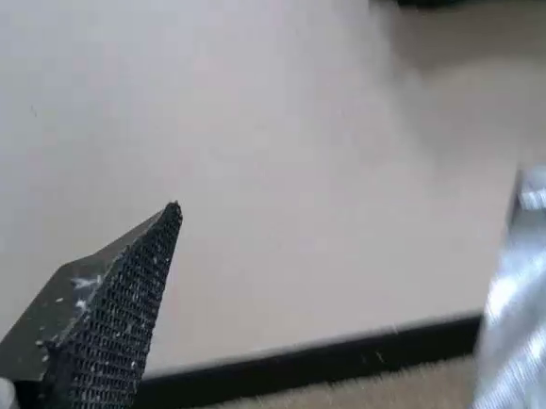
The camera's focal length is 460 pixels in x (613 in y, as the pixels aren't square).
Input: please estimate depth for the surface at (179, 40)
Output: 21.8 inches.
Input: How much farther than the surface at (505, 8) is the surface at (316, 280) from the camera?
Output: 3.9 inches.
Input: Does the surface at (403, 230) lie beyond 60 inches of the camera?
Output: No.
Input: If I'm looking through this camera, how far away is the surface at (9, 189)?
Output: 23.7 inches.
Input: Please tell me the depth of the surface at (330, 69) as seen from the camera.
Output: 22.1 inches.
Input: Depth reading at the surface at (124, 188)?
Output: 23.7 inches.
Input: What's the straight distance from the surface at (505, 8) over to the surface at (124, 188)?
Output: 20.1 inches.
